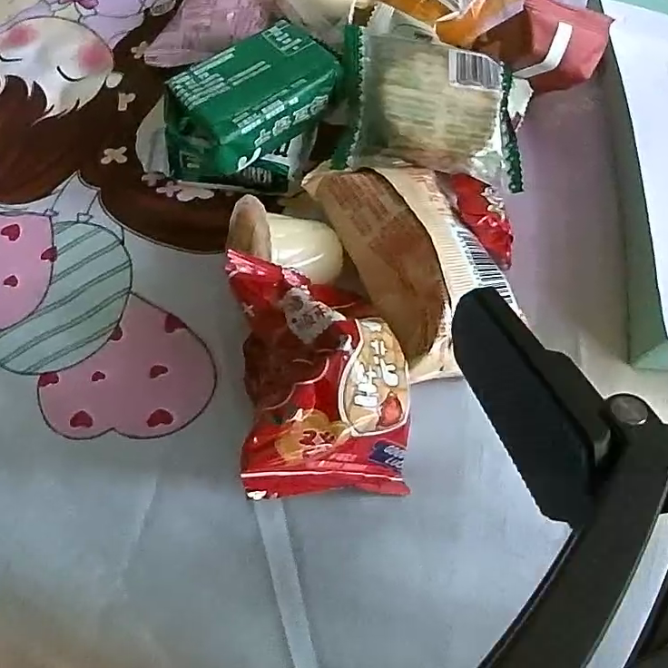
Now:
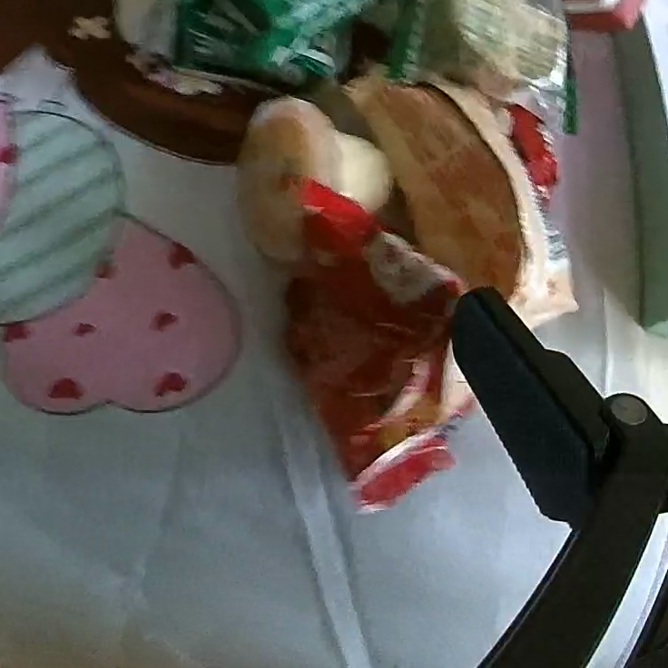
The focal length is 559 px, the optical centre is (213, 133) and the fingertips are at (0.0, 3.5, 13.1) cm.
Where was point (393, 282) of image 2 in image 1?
[298, 325]
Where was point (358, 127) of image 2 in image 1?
[314, 211]
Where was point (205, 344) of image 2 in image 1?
[187, 388]
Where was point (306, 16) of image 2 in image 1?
[253, 131]
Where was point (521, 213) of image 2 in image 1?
[444, 267]
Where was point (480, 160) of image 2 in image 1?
[407, 226]
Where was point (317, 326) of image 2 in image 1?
[273, 370]
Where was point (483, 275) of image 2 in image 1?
[420, 321]
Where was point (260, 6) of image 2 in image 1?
[211, 129]
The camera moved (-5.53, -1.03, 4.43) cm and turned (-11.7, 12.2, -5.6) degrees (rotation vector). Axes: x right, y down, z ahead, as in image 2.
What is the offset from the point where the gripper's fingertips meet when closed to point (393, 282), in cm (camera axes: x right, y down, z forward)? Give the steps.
Same point in image 1: (298, 325)
Lens distortion: significant, but it mostly cancels in the depth
Without the rotation = (298, 325) rotated by (11.7, -12.2, 5.6) degrees = (164, 204)
Disparity in x = 164 - 393 = -229 px
Pixels from centre = 164 - 213 = -49 px
Depth = (focal length * move right - pixels from centre * move ahead) / disparity = (559 * (-5.53) - (-49) * 4.43) / (-229) = (-3091.27 - (-217.07)) / (-229) = -2874.2 / (-229) = 12.6 cm
Right of the camera ≈ 4.3 cm
Down from the camera ≈ 3.6 cm
Offset = (right, down, depth) - fingertips = (4.3, 3.6, 12.6) - (0.0, 3.5, 13.1) = (4.3, 0.1, -0.5) cm
Between the fingers? maybe
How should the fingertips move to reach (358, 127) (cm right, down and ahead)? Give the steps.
Same point in image 1: (314, 211)
Lens distortion: small
Without the rotation = (314, 211) rotated by (11.7, -12.2, 5.6) degrees = (191, 99)
Disparity in x = 191 - 358 = -167 px
Pixels from centre = 191 - 213 = -22 px
Depth = (focal length * move right - pixels from centre * move ahead) / disparity = (559 * (-5.53) - (-22) * 4.43) / (-167) = (-3091.27 - (-97.46)) / (-167) = -2993.81 / (-167) = 17.9 cm
Right of the camera = (x - centre x) * depth / focal length = (358 - 213) * 17.9 / 559 = 4.6 cm
Down from the camera = (y - centre y) * depth / focal length = (127 - 133) * 17.9 / 559 = -0.2 cm
Offset = (right, down, depth) - fingertips = (4.6, -0.2, 17.9) - (0.0, 3.5, 13.1) = (4.6, -3.7, 4.8) cm
Between the fingers? no
